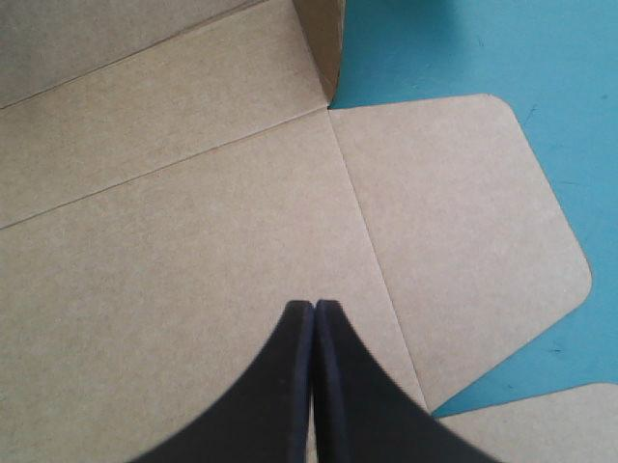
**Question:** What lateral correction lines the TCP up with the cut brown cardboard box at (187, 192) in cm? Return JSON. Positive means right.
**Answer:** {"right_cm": -7.8}

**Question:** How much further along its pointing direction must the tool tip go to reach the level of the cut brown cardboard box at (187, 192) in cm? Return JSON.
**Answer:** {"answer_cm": 18.2}

